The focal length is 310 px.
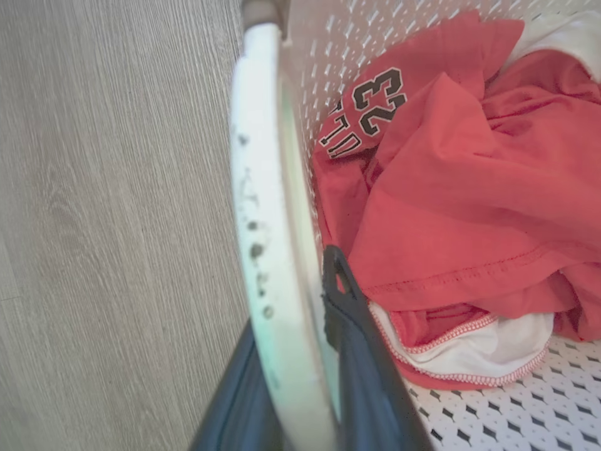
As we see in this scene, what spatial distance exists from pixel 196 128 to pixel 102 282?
0.195 m

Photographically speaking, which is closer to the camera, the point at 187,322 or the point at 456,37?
the point at 456,37

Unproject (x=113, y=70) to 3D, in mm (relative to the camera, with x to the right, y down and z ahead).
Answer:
(-194, -162, 317)

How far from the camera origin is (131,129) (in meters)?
0.323

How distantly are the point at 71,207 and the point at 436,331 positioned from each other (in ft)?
1.205

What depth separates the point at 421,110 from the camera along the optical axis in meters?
0.140

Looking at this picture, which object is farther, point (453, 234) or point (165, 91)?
point (165, 91)

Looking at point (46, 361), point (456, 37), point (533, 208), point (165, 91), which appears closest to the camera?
point (533, 208)

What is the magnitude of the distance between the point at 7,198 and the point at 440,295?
16.88 inches

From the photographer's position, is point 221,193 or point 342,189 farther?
point 221,193

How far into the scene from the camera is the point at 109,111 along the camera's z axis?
1.055 ft

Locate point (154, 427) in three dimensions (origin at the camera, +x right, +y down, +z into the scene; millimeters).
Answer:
(-168, 232, 360)

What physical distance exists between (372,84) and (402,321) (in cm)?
13.0

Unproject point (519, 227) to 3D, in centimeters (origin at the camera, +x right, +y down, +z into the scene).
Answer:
(10.4, 0.1, 13.6)

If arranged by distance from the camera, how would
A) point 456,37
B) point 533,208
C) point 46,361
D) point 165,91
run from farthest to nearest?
1. point 46,361
2. point 165,91
3. point 456,37
4. point 533,208

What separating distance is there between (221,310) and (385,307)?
0.766 feet

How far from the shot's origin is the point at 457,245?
0.464 ft

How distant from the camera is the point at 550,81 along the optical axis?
0.164 m

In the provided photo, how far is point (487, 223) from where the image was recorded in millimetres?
137

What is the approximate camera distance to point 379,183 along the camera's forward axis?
14.4 cm

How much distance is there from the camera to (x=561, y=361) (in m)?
0.164

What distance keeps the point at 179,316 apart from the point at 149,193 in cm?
13.6

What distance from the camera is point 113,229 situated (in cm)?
33.4
